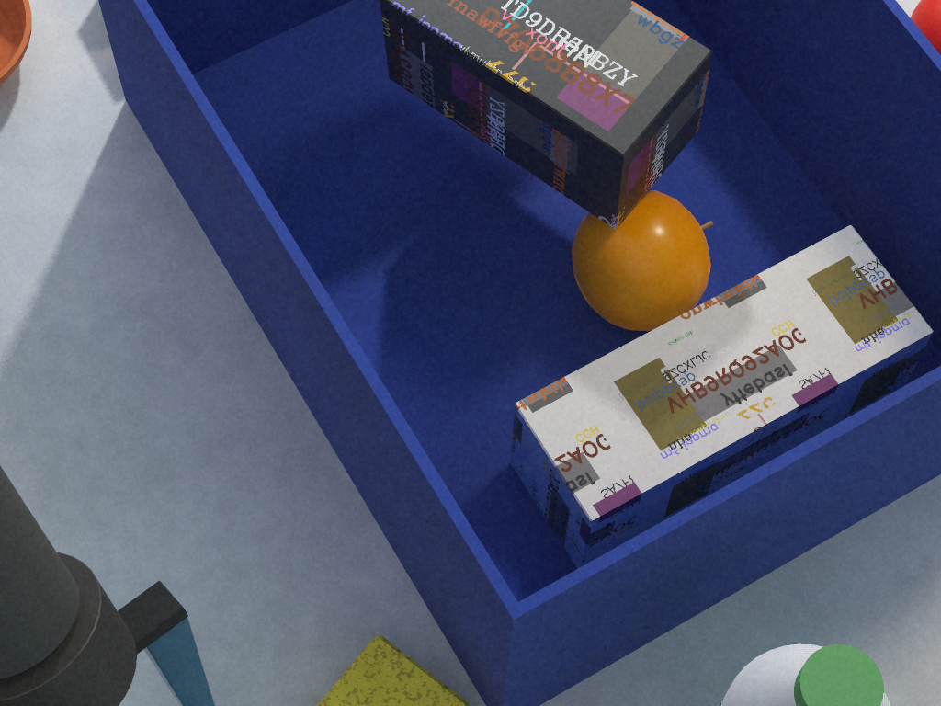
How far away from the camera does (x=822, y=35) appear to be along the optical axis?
914 mm

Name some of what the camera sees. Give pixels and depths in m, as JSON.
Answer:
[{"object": "box", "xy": [715, 393], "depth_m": 0.867}]

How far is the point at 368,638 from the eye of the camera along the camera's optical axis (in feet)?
2.924

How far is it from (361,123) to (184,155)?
124mm

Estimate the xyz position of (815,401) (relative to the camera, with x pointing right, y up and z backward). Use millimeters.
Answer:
(161, -23, -873)

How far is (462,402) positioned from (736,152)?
0.687 ft

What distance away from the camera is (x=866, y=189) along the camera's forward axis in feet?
3.111

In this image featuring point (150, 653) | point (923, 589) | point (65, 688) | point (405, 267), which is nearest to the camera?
point (65, 688)

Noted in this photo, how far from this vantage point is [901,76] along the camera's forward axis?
0.865 metres

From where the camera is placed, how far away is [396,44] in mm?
905

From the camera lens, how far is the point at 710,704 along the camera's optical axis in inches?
34.65

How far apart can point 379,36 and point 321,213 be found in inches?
4.60

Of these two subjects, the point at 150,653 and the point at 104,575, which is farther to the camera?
the point at 104,575

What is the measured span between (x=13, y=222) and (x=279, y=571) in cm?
24.3

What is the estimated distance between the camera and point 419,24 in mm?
871

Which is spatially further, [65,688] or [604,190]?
[604,190]

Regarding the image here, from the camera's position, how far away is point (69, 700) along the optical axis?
628mm

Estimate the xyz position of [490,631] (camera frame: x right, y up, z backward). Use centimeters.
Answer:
(0.8, -11.6, -77.7)
